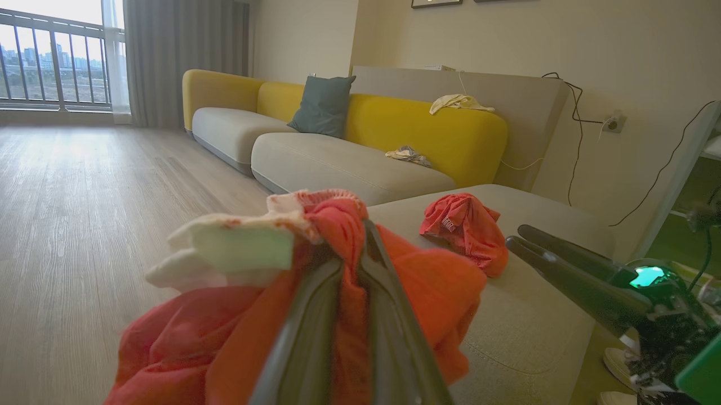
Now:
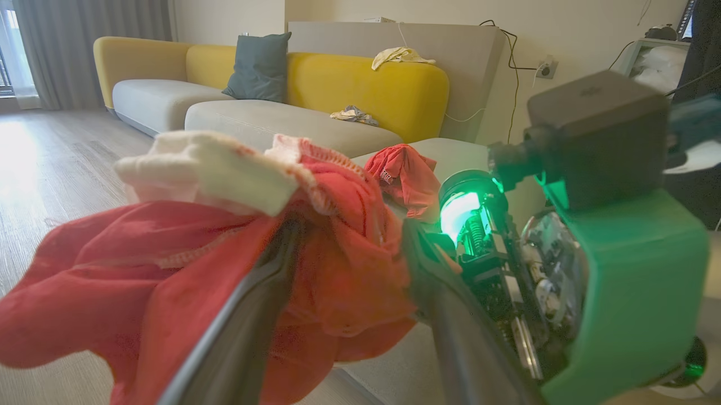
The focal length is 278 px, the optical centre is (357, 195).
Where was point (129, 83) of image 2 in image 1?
[208, 110]
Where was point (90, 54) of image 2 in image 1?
[179, 83]
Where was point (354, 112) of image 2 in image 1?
[408, 153]
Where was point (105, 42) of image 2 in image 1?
[192, 74]
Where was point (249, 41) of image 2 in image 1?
[317, 82]
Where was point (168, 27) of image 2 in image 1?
[246, 64]
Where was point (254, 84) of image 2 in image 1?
[317, 119]
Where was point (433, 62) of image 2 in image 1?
[492, 110]
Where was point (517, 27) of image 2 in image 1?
[582, 80]
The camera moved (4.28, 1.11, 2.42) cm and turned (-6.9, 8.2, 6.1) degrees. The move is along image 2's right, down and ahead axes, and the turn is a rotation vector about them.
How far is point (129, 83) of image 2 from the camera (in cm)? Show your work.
In image 1: (208, 110)
Lens distortion: too large to triangulate
Depth ≈ 195.2 cm
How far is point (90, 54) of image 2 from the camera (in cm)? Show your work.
In image 1: (179, 83)
Lens distortion: too large to triangulate
Depth ≈ 253.9 cm
